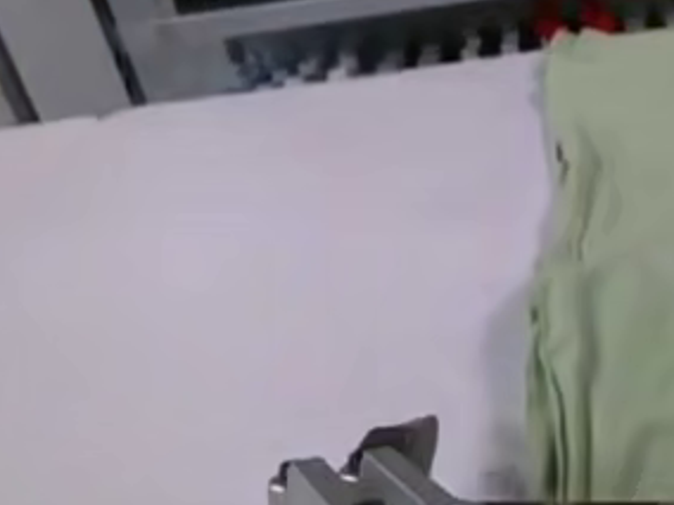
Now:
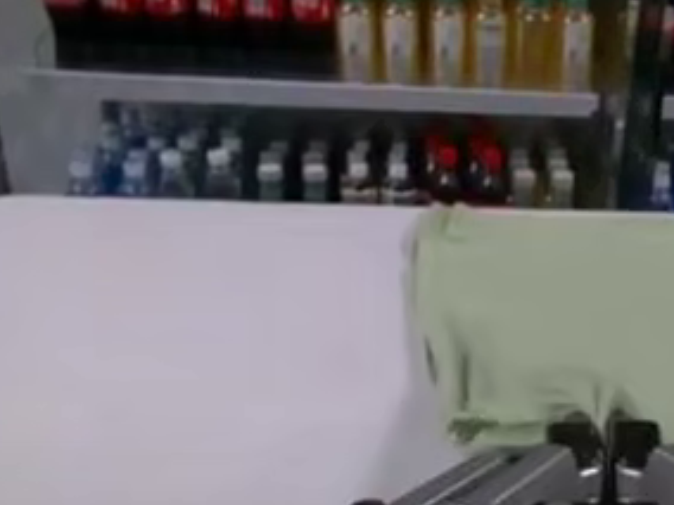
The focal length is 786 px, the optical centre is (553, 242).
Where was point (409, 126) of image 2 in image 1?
[517, 16]
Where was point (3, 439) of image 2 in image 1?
[145, 308]
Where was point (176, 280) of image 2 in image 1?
[292, 155]
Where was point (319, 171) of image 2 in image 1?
hidden
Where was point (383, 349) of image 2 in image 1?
[501, 185]
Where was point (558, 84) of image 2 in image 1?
out of view
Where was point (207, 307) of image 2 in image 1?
[323, 173]
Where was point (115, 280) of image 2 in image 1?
[234, 164]
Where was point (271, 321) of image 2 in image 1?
[386, 176]
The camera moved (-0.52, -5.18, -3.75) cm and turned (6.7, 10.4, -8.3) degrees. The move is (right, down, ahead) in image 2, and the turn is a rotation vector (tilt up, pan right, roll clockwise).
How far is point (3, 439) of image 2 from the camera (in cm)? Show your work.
Match in image 1: (145, 308)
Lens distortion: too large to triangulate
Depth by eye ≈ 35.5 cm
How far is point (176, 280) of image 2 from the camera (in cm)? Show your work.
Match in image 1: (292, 155)
Lens distortion: small
With the camera's turn undone = (292, 155) rotated by (-6.7, -10.4, 8.3) degrees = (135, 194)
Disparity in y = 194 − 280 = -86 px
Pixels from centre = 194 − 242 = -48 px
Depth = (focal length × move down − pixels from centre × move ahead) / disparity = (786 × (-5.18) − (-48) × (-3.75)) / (-86) = (-4071.48 − 180) / (-86) = -4251.48 / (-86) = 49.4 cm
